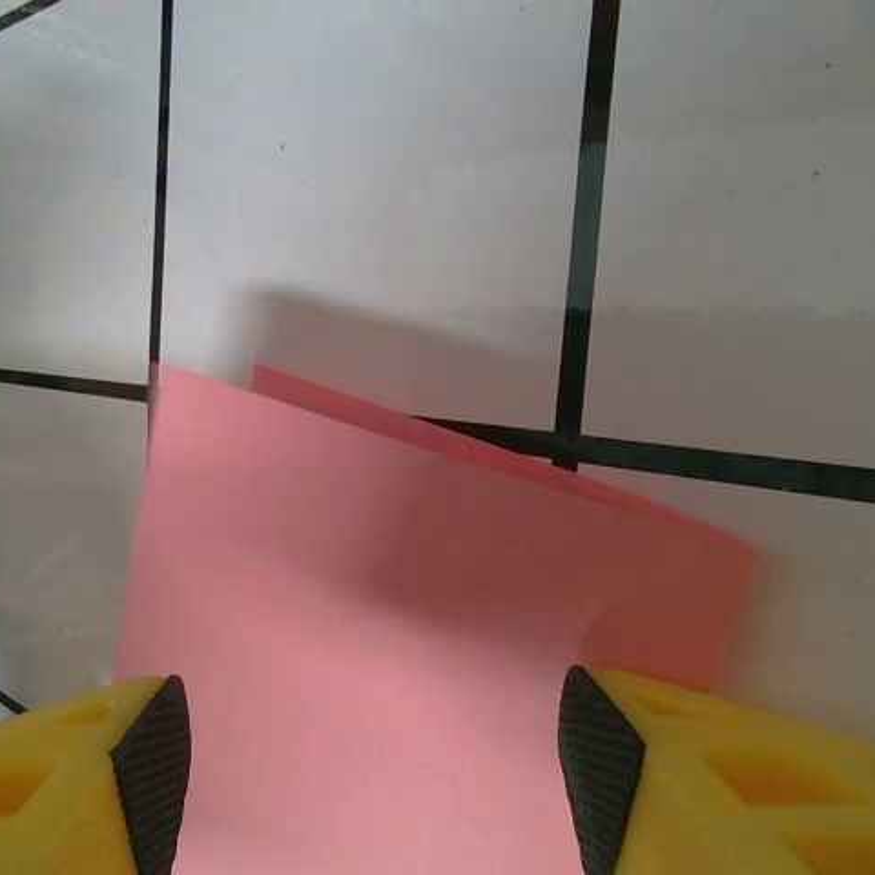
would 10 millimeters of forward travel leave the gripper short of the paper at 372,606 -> yes
